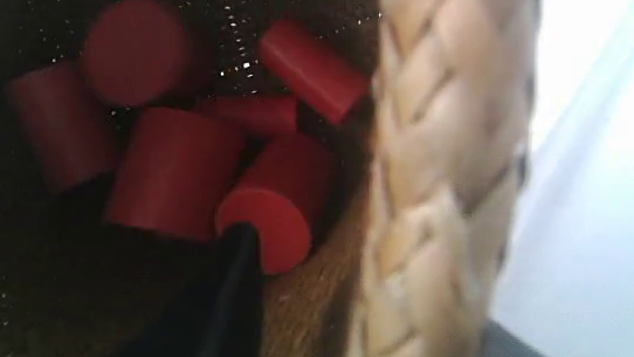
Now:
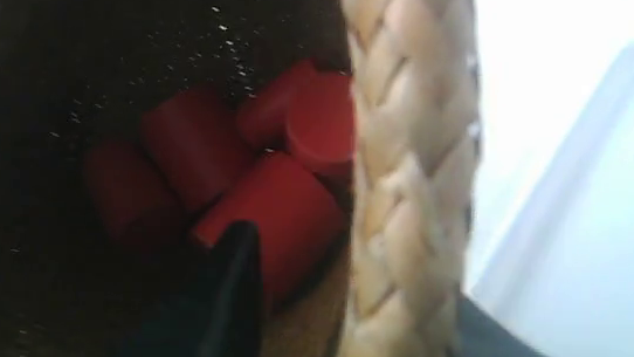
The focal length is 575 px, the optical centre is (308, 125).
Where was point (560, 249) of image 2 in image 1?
[589, 163]
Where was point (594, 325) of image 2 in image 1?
[628, 246]
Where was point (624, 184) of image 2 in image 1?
out of view
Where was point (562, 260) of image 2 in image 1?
[590, 175]
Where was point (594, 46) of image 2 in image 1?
out of view
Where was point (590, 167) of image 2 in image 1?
[623, 69]
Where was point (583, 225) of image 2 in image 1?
[615, 135]
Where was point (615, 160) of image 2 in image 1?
out of view
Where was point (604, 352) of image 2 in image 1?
out of view
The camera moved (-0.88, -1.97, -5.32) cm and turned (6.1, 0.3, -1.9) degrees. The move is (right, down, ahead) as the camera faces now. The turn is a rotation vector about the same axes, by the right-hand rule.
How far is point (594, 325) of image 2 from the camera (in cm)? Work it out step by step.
Same point in image 1: (628, 246)
Lens distortion: small
With the camera's turn undone = (628, 246) rotated by (-6.1, -0.3, 1.9) degrees = (628, 322)
Parallax in x = 628 - 594 = 34 px
Pixels from centre = 628 - 308 = 320 px
Depth = (focal length * move right - pixels from centre * move ahead) / parallax = (575 * (-0.88) - 320 * (-5.32)) / 34 = (-506 - (-1702.4)) / 34 = 1196.4 / 34 = 35.2 cm
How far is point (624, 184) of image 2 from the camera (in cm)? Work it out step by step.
Same point in image 1: out of view, so can't triangulate
Depth ~ 39.4 cm
